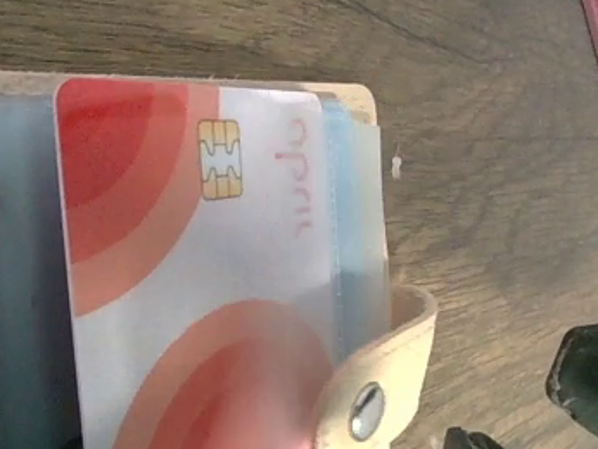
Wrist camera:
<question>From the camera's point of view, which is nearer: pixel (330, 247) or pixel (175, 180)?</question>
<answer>Pixel (175, 180)</answer>
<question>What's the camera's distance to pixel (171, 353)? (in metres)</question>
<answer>0.085 m</answer>
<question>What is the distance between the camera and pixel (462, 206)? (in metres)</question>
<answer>0.167 m</answer>
